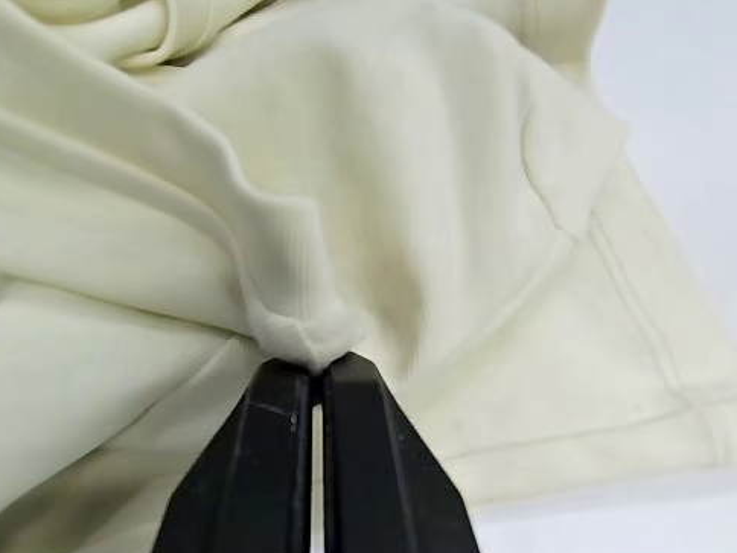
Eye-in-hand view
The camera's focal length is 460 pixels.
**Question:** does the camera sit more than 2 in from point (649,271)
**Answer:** yes

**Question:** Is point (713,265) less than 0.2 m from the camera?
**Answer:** yes

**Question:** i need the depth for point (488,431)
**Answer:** 104 mm

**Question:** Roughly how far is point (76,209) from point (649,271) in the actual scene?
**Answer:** 140 mm

